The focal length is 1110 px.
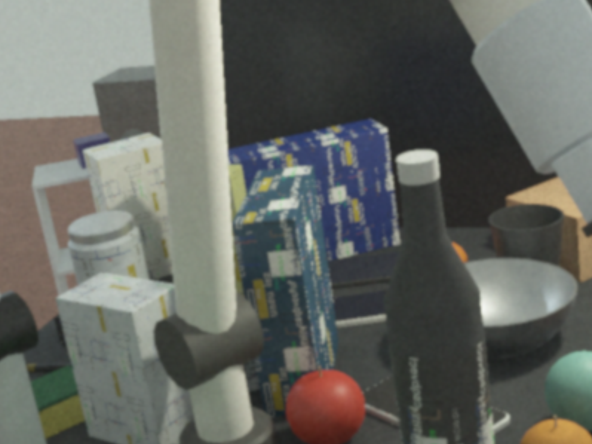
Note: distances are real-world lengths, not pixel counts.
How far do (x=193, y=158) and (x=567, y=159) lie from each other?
0.390 m

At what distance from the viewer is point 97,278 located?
1094 millimetres

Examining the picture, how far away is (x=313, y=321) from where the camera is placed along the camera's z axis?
3.528ft

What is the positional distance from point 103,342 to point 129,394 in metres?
0.056

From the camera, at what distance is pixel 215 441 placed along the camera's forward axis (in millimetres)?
1000

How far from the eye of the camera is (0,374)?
3.017 feet

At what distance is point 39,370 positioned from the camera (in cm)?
126.7

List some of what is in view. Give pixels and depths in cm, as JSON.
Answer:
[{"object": "box", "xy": [287, 279], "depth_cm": 104.1}, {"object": "ball", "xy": [585, 391], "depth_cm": 95.9}, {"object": "bottle", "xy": [438, 358], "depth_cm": 84.7}]

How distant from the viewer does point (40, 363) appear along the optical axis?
1.294 meters

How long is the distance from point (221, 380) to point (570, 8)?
526 millimetres

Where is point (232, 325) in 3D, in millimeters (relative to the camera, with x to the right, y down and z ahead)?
(-56, 91, 970)

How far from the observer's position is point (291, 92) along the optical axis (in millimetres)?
1750

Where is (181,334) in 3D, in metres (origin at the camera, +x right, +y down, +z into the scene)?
(-0.098, 0.097, 0.948)

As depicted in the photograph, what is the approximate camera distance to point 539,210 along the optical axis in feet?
4.210
